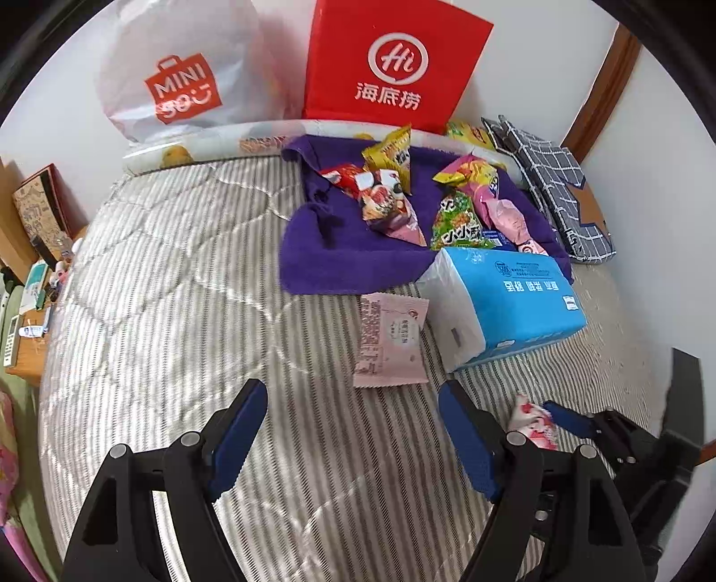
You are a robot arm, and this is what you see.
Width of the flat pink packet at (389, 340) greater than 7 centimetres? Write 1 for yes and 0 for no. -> 0
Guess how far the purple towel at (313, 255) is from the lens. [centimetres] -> Somewhere near 20 centimetres.
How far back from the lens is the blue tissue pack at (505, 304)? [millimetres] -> 179 millimetres, roughly.
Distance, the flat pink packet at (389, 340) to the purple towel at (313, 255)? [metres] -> 0.08 metres
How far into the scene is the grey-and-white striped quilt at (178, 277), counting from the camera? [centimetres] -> Estimated at 21 centimetres.
